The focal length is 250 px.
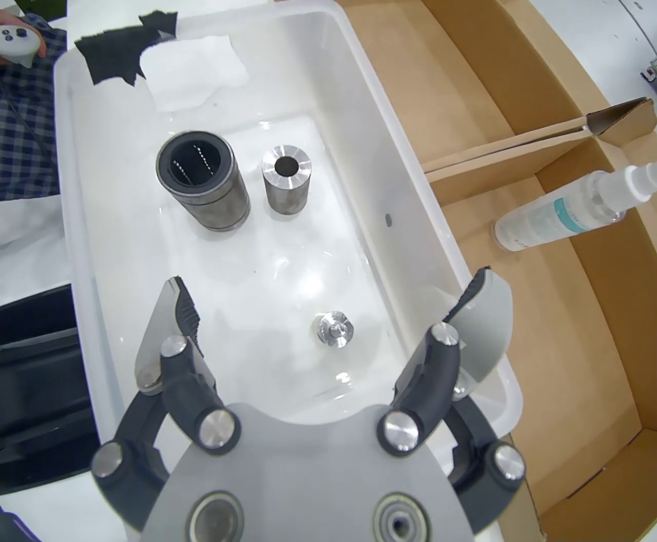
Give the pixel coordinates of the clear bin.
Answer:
(394, 150)

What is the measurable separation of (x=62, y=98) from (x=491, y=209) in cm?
36.7

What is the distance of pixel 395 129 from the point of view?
147mm

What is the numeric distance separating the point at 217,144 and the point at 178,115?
8.6 cm

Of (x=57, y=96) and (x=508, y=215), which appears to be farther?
(x=508, y=215)

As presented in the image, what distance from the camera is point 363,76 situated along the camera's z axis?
6.11 inches

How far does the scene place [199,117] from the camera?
0.219 metres

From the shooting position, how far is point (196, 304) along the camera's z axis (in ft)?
0.688

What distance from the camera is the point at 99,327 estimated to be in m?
0.114

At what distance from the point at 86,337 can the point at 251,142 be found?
21.1 cm

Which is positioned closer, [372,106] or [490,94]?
[372,106]

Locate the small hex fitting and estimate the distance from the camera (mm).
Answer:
(335,329), 203 mm

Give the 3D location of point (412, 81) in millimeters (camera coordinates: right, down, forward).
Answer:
(110, -211, 279)

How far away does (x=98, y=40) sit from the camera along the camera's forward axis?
13.9 centimetres

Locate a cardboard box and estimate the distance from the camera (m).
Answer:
(565,318), 0.234 m

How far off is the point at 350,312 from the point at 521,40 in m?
0.337

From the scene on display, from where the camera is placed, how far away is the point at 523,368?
220 mm

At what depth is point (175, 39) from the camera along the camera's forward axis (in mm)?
156

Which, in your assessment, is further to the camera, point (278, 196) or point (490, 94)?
point (490, 94)

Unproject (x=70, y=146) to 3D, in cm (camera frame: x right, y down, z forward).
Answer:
(-15.0, -6.9, 13.8)
